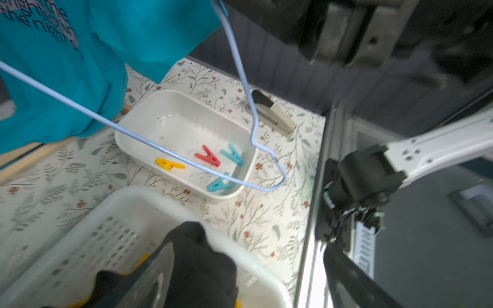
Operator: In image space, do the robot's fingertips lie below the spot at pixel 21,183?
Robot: Yes.
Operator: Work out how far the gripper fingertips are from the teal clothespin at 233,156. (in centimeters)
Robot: It's 30.2 cm.
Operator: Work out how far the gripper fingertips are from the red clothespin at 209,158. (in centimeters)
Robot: It's 29.1 cm.
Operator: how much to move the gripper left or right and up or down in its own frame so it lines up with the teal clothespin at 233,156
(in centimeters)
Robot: Go 2.9 cm left and 9.5 cm down.
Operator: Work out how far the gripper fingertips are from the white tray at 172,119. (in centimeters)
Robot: It's 38.0 cm.
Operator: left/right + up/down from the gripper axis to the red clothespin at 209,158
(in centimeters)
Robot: It's 7.9 cm left and 8.9 cm down in the gripper's frame.
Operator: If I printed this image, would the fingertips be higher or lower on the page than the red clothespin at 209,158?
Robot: In the image, the fingertips appear lower than the red clothespin at 209,158.
